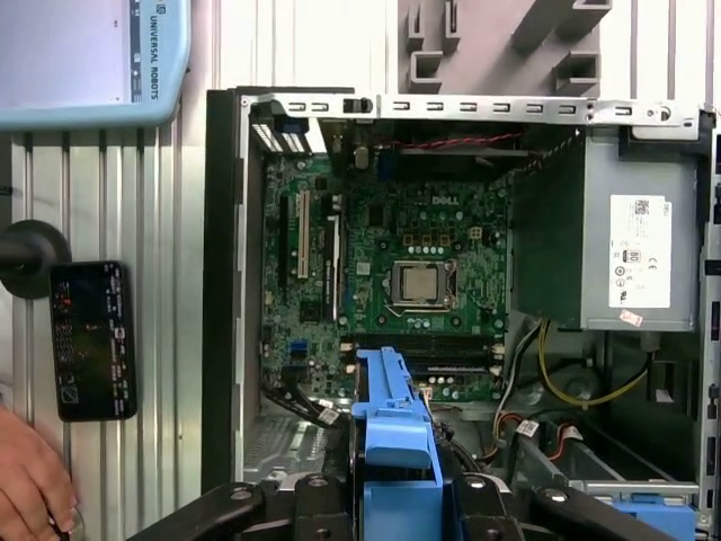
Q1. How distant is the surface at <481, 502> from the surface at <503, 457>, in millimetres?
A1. 352

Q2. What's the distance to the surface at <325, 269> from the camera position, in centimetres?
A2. 38

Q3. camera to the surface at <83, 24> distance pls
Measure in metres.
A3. 0.44

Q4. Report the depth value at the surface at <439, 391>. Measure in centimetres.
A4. 45

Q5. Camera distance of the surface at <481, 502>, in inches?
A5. 4

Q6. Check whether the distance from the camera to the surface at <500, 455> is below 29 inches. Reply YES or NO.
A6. YES

